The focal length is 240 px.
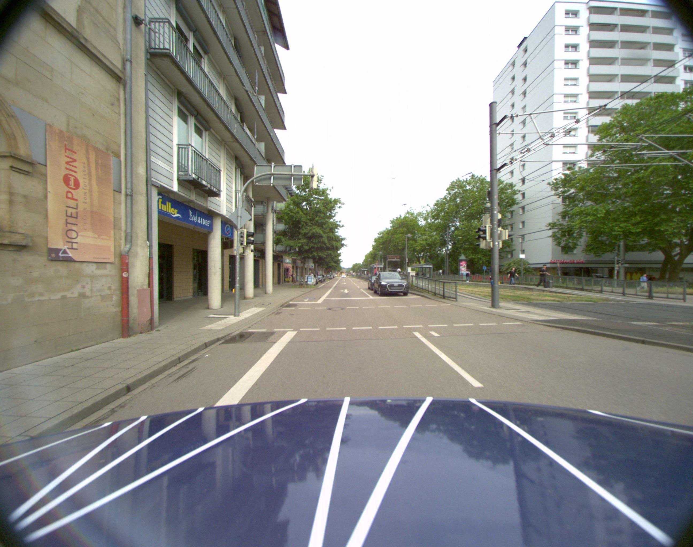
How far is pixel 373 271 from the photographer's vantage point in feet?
153

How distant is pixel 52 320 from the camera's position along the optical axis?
4034 millimetres

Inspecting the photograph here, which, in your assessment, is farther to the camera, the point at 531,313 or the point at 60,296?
the point at 531,313

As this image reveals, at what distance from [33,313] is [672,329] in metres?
13.8

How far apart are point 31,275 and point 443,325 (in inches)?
340

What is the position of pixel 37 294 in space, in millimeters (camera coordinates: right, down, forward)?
(-4902, 294, 3845)

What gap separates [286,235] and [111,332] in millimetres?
25699

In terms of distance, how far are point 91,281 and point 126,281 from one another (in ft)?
2.52

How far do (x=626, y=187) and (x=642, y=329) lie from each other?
101 feet

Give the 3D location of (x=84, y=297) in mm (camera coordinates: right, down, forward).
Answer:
(-4905, 393, 4527)

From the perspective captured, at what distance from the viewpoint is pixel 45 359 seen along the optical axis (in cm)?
392

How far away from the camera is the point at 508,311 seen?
30.9 ft

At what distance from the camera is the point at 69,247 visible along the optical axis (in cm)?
425

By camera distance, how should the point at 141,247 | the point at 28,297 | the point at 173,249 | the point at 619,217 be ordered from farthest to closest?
the point at 619,217 → the point at 173,249 → the point at 141,247 → the point at 28,297

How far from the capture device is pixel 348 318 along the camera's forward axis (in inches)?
343

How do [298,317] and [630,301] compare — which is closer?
[298,317]

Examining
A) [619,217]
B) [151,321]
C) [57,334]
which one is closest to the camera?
[57,334]

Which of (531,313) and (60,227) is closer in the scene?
(60,227)

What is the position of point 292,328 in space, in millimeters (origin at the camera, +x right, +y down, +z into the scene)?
(-1679, 1575, 7313)

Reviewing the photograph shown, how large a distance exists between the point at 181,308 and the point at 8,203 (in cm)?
825

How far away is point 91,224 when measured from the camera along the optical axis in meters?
4.64

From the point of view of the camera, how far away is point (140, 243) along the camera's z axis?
5.77m

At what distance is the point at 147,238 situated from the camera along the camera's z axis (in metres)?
6.07
